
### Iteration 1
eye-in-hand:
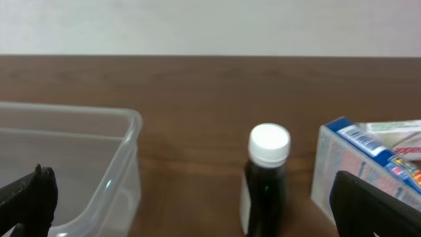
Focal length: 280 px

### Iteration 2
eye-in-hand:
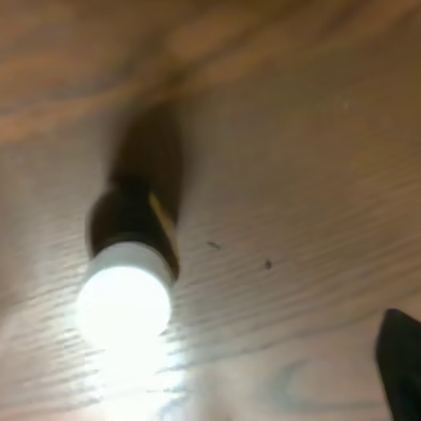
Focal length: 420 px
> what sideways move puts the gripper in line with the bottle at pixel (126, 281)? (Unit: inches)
0.7 inches left.
